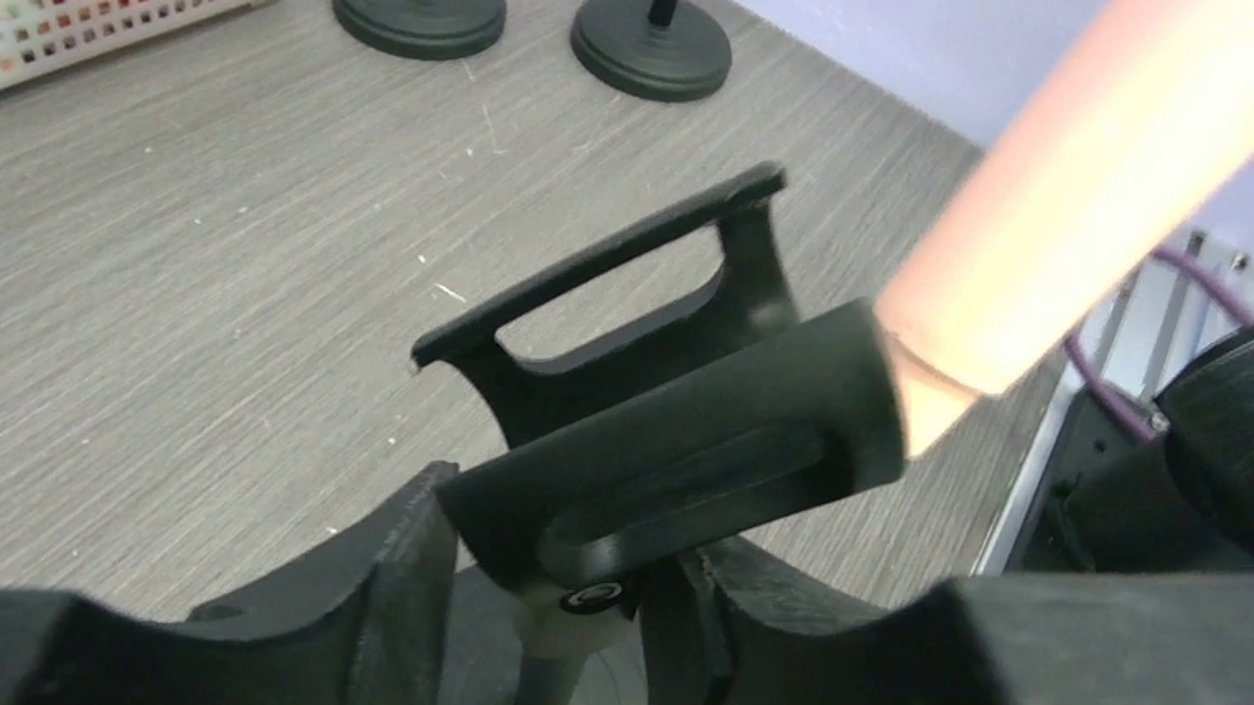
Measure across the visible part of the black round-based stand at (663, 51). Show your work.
Physical size ≈ 10.9 cm
Endpoints: (574, 51), (730, 51)
Size in the image = 730 - 574 = 156 px
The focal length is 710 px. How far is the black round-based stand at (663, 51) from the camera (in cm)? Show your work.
Distance = focal length * physical size / size in the image = 710 * 10.9 / 156 = 49.6 cm
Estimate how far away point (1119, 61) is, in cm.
11.2
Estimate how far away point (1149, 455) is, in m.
0.285
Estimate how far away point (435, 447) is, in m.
0.298
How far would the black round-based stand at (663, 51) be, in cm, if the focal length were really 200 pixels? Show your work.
Distance = focal length * physical size / size in the image = 200 * 10.9 / 156 = 14.0 cm
